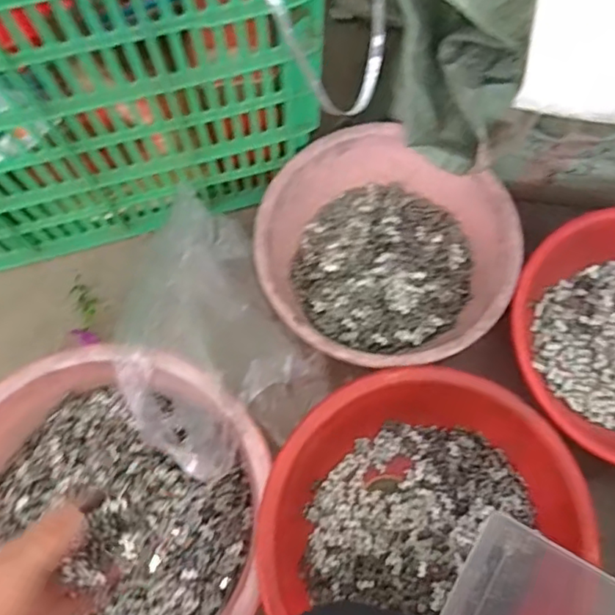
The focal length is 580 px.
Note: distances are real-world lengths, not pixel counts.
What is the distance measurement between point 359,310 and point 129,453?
0.314 meters

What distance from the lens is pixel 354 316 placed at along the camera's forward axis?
70.9 centimetres

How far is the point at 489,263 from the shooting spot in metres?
0.724

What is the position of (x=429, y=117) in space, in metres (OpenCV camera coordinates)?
(0.117, -0.181, 0.560)

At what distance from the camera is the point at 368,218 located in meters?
0.767

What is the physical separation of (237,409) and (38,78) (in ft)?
1.122

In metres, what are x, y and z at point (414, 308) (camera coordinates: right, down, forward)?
(0.133, 0.002, 0.715)

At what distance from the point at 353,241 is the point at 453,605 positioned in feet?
1.454

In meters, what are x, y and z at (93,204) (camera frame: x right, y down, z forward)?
(-0.254, -0.122, 0.699)

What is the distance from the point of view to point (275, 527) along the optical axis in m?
0.552

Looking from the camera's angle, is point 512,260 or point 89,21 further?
point 512,260

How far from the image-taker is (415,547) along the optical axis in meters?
0.640

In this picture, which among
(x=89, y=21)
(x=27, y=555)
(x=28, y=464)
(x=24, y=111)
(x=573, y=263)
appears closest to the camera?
(x=27, y=555)

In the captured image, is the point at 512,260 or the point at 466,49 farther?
the point at 512,260

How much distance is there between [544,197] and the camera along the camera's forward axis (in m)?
0.767

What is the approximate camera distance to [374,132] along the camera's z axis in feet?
2.390

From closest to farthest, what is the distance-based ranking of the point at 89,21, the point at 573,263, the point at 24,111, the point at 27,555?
the point at 27,555 < the point at 89,21 < the point at 24,111 < the point at 573,263

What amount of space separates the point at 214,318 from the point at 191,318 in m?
0.024

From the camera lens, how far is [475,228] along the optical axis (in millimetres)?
744

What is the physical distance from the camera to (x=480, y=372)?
2.309ft

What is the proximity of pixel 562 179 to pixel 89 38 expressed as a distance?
0.556 m

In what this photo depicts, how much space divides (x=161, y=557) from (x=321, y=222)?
1.464ft
